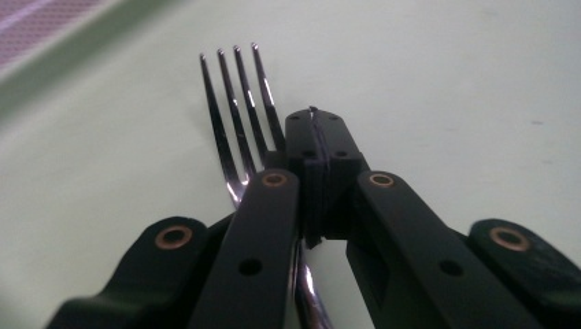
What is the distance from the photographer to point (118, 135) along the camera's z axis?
3.72 inches

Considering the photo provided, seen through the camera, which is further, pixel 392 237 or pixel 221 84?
pixel 221 84

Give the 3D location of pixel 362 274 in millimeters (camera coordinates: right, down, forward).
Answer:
(19, 29, 79)

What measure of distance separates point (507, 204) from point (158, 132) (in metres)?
0.14

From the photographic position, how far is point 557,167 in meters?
0.13

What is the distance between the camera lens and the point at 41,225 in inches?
3.45

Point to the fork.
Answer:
(236, 114)

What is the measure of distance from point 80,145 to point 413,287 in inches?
3.92

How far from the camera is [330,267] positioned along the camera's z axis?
103mm

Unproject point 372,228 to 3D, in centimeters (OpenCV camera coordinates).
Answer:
(1.9, 1.5, 7.1)

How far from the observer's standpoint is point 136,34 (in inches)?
3.87

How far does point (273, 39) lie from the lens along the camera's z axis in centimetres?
10.9

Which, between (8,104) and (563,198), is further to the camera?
(563,198)

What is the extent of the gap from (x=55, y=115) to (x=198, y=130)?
4.3 cm

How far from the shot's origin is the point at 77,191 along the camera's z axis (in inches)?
3.56

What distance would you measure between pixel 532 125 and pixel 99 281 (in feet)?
0.59

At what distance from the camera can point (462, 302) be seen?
0.05 meters

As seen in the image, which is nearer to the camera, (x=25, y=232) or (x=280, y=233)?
(x=280, y=233)
